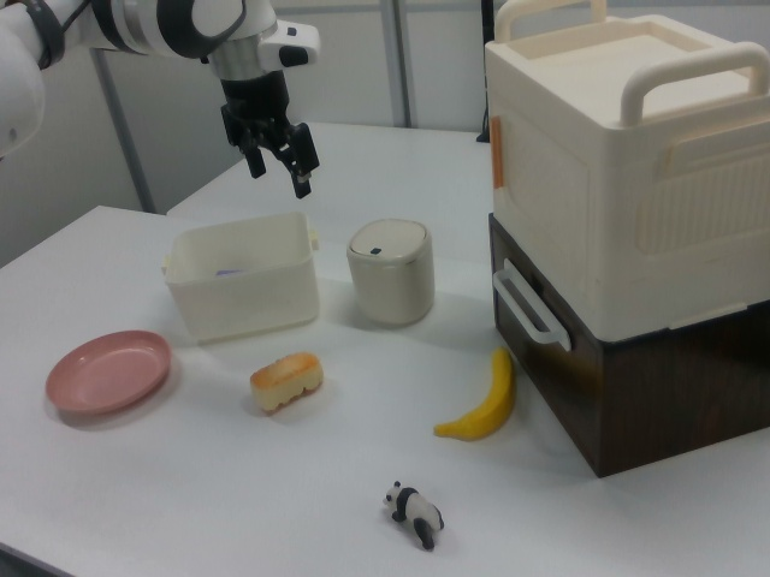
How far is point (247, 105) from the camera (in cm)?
85.9
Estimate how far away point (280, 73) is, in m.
0.865
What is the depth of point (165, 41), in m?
0.716
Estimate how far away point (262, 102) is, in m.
0.860
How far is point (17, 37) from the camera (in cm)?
58.3
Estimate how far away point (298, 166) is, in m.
0.895
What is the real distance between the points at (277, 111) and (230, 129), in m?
0.111
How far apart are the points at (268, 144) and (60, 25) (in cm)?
26.7
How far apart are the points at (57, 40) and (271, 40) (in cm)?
22.0
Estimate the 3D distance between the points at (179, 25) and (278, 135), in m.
0.207
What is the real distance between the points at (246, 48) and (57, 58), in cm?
19.4
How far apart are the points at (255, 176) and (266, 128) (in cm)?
11.0
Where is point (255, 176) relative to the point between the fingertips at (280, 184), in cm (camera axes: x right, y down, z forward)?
-3.7, -1.4, 1.9
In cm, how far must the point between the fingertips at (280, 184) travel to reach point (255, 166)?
4.6
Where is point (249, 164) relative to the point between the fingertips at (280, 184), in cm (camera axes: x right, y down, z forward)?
-4.3, -2.8, 0.4
